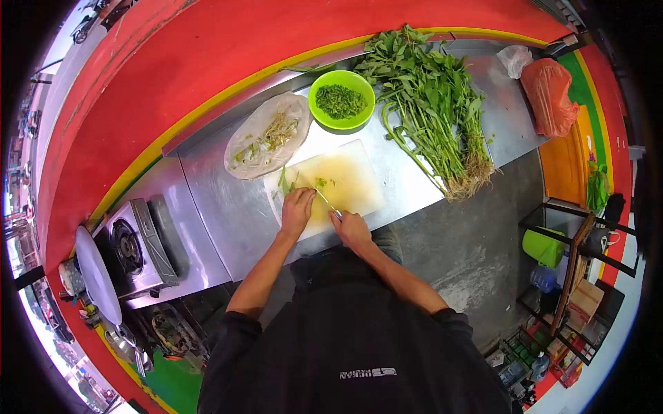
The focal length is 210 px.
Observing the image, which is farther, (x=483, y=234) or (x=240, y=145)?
(x=483, y=234)

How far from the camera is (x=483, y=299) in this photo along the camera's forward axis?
159.2 cm

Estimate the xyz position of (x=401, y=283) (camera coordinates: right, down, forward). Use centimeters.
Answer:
(15.0, 15.8, 40.3)

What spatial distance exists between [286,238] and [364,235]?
0.19 metres

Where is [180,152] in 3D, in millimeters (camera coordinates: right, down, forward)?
(-504, -188, 568)

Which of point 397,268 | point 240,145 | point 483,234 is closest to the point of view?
point 397,268

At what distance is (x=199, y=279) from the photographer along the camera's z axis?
24.14 inches

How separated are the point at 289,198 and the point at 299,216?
5.8 cm

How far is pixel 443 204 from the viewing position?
141.5 centimetres

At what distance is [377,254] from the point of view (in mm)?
465

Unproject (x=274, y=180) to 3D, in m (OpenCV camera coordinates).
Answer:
(-0.157, -0.077, 0.584)

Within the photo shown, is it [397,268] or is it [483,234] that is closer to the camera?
[397,268]

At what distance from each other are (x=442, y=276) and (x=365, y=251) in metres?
1.41

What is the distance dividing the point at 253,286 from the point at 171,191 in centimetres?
50.0

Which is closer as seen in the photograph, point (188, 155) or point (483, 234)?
point (188, 155)

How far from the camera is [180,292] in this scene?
0.62 m

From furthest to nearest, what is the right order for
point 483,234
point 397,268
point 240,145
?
point 483,234 > point 240,145 > point 397,268

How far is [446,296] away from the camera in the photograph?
1580 millimetres

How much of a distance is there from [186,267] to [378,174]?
72.8 centimetres

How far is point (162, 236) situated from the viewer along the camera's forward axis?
0.60 meters

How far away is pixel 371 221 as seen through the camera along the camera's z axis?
0.61 meters

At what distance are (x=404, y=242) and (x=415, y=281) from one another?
109.9cm

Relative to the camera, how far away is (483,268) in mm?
1523
